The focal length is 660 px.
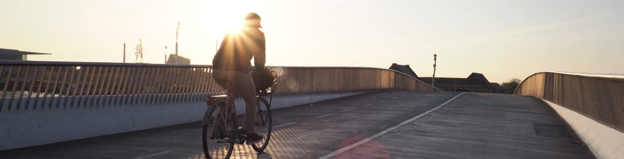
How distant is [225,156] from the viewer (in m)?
8.46

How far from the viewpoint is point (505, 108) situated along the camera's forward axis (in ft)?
65.4

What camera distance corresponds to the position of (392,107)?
790 inches

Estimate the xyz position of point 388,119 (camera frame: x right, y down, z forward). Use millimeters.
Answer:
(1795, 937, 15594)

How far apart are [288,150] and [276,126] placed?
4.30 m

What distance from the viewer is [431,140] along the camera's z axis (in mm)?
11328

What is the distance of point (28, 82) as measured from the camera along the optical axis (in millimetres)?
10297

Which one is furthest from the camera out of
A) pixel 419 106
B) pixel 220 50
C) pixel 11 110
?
pixel 419 106

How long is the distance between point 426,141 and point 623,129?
3195 millimetres

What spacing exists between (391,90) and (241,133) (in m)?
27.5

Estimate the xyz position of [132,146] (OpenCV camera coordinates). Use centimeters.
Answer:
(-276, 103, 1016)

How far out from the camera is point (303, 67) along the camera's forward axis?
23516mm

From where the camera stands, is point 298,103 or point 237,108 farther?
point 298,103

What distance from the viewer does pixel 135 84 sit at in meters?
12.9

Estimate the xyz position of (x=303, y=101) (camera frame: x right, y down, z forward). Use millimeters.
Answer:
(-295, 759, 22719)

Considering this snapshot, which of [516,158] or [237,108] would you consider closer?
[516,158]

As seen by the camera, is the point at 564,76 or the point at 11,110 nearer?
the point at 11,110

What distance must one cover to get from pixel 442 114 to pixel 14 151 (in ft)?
36.1

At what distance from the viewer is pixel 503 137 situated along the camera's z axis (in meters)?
11.9

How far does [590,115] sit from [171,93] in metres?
8.47

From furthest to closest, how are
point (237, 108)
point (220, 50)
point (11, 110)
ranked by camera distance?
point (237, 108) → point (11, 110) → point (220, 50)

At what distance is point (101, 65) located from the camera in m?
11.9

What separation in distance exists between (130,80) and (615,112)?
8527mm
